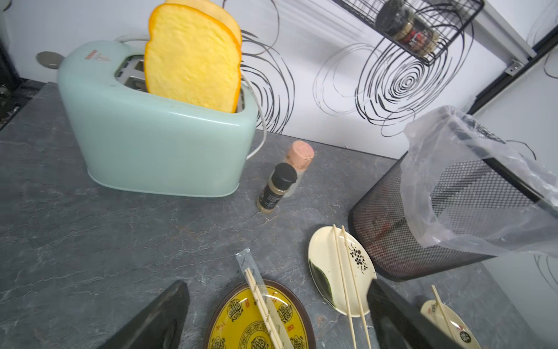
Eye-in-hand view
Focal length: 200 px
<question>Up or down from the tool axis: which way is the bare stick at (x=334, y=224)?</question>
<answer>Down.</answer>
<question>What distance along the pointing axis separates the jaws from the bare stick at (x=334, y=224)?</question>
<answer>26.4 cm.</answer>
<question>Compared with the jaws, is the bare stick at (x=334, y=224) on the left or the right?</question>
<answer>Right.</answer>
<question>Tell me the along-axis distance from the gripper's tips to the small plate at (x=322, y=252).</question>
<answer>21.5 cm.</answer>
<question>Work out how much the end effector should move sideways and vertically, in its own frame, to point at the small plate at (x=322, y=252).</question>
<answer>Right: 8.9 cm, down: 20.8 cm.</answer>
